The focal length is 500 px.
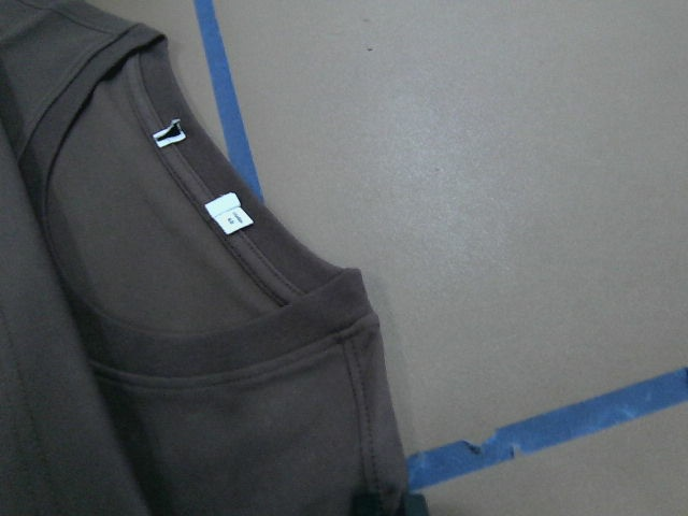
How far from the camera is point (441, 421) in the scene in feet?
0.547

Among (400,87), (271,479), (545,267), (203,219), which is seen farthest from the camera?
(400,87)

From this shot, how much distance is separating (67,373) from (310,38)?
0.191m

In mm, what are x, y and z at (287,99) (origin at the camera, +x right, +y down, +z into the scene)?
(-28, -75, 238)

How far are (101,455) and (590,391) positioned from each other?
6.62 inches

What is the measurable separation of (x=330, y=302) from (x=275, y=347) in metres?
0.026

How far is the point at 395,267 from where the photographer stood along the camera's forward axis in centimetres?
19.4

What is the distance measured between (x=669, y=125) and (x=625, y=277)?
0.078 metres

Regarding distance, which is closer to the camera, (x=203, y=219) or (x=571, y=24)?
(x=203, y=219)

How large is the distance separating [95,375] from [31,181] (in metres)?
0.104

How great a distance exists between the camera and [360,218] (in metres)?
0.205

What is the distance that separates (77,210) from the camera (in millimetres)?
220

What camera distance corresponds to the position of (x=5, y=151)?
231 mm

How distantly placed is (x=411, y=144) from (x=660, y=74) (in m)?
0.118

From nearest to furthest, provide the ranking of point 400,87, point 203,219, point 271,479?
1. point 271,479
2. point 203,219
3. point 400,87

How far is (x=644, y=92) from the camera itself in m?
0.220

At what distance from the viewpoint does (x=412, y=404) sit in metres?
0.170

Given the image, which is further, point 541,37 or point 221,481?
point 541,37

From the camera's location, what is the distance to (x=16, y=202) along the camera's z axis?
0.218m

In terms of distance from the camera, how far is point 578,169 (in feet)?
0.675

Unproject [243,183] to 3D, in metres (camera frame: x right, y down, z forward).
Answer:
(-0.045, -0.032, 0.218)

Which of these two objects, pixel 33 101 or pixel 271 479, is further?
pixel 33 101

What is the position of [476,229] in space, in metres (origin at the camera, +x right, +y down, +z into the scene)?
(0.052, -0.011, 0.198)
